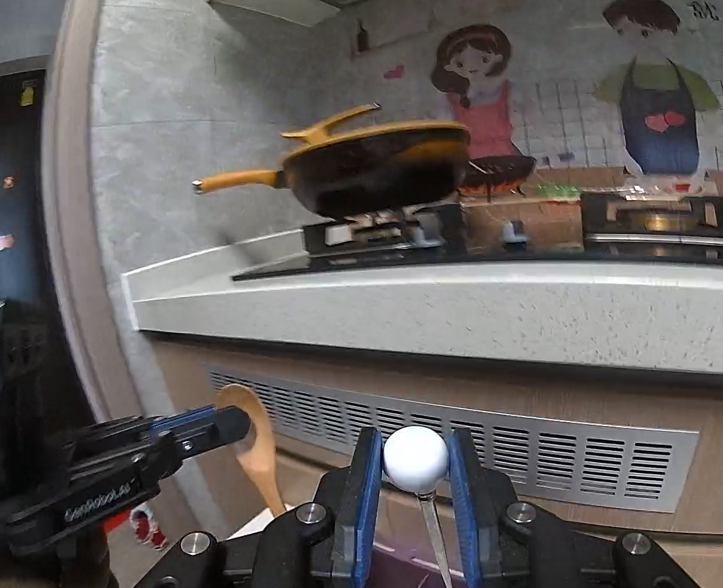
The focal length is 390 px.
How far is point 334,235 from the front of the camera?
633mm

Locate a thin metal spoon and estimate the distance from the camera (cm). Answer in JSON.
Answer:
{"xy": [417, 456], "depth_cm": 10.6}

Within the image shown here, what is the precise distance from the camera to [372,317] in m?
0.288

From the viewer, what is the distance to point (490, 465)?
0.282 meters

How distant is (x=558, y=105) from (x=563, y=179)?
15.8 centimetres

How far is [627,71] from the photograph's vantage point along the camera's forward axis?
1.728ft

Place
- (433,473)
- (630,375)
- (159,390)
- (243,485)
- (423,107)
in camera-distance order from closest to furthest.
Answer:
(433,473)
(630,375)
(243,485)
(159,390)
(423,107)

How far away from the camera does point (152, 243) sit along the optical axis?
65.5cm

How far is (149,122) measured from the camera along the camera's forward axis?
62.5cm

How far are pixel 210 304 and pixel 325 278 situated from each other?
0.176 m

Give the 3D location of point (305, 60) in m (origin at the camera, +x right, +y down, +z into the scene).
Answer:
(-0.180, -0.665, 0.948)

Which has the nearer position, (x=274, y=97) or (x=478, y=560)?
(x=478, y=560)

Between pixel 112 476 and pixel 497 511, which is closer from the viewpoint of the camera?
pixel 497 511

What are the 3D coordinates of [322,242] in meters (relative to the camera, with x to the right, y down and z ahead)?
(-0.064, -0.085, 0.627)

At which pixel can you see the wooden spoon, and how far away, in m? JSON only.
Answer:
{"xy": [257, 441], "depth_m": 0.221}

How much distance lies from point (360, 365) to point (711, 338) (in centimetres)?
27.8

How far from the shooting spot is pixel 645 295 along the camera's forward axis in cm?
16.9

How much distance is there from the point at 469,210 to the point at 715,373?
2.078ft

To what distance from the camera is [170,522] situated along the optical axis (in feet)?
2.034
